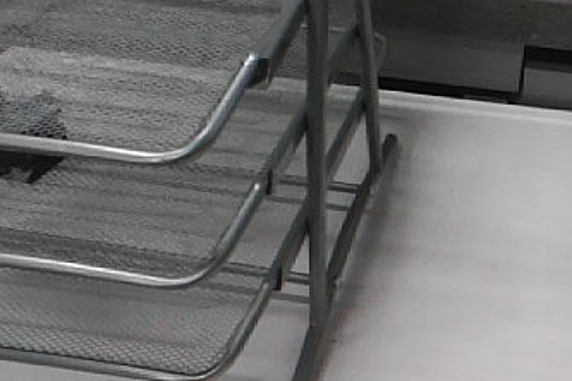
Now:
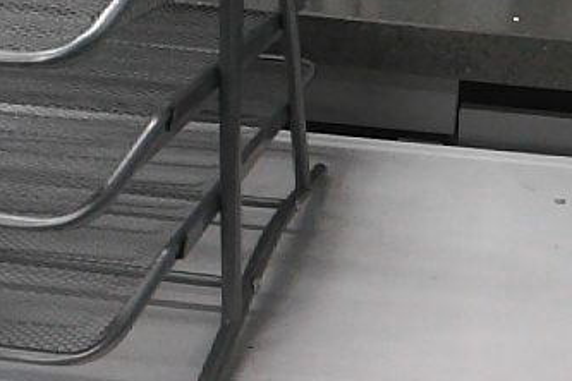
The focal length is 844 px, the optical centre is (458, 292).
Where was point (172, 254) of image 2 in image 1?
[271, 288]
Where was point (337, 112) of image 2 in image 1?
[406, 71]
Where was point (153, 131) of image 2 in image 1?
[256, 197]
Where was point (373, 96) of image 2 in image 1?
[441, 58]
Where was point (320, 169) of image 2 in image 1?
[391, 140]
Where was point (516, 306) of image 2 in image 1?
[567, 298]
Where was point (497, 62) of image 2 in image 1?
[562, 30]
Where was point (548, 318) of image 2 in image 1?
out of view
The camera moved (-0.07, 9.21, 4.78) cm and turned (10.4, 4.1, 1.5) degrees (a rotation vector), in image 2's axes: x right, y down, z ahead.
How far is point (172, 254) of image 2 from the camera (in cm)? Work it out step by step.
Same point in image 1: (271, 288)
Lens distortion: small
With the camera's turn undone = (271, 288) rotated by (-10.4, -4.1, -1.5) degrees = (205, 450)
Parallax in y = 450 − 254 = 196 px
Pixels from centre = 450 − 292 = 158 px
Depth = (focal length × move down − pixels from centre × move ahead) / parallax = (844 × 9.21 − 158 × 4.78) / 196 = (7773.24 − 755.24) / 196 = 7018 / 196 = 35.8 cm
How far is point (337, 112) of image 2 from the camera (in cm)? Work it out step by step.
Same point in image 1: (406, 71)
Lens distortion: small
With the camera's turn undone = (406, 71) rotated by (-10.4, -4.1, -1.5) degrees = (344, 230)
Parallax in y = 230 − 112 = 118 px
Pixels from centre = 230 − 292 = -62 px
Depth = (focal length × move down − pixels from centre × move ahead) / parallax = (844 × 9.21 − (-62) × 4.78) / 118 = (7773.24 − (-296.36)) / 118 = 8069.6 / 118 = 68.4 cm
